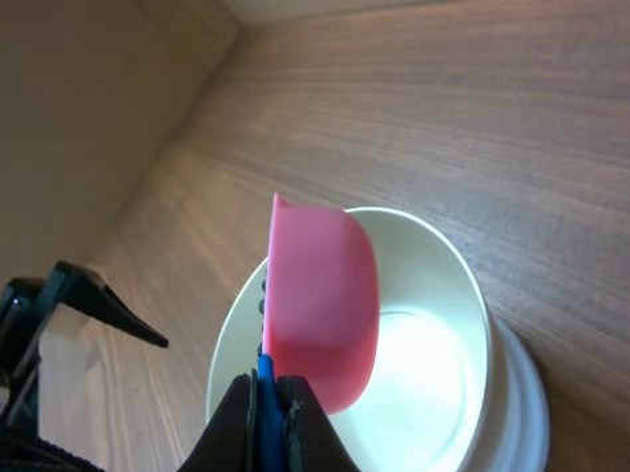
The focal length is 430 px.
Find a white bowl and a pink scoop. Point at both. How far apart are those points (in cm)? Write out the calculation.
White bowl: at (411, 426), depth: about 23.2 cm
Pink scoop: at (322, 294), depth: about 12.7 cm
Difference in the image plane: about 10.4 cm
Depth difference = 23.2 - 12.7 = 10.5 cm
Distance = sqrt(difference in the image plane^2 + depth difference^2) = sqrt(10.4^2 + 10.5^2) = 14.8 cm
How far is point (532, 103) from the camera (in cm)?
30.9
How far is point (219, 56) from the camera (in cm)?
86.4
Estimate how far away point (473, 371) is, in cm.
21.9
